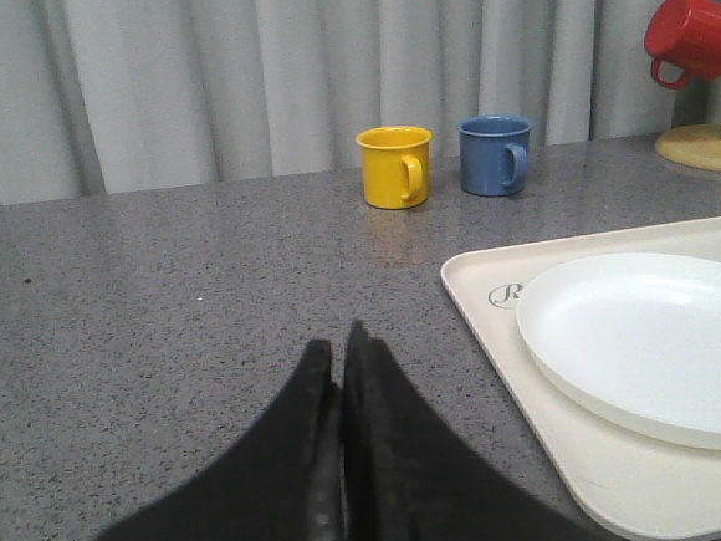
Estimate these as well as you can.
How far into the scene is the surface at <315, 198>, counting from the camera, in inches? The surface at <315, 198> sits about 26.4in away.
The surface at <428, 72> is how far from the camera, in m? 0.721m.
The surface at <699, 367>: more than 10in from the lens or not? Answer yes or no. Yes.
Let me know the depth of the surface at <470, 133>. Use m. I'd say 0.620m.
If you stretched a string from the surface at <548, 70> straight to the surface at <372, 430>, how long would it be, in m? About 0.754m.
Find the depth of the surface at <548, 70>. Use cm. Somewhere near 75.1cm.
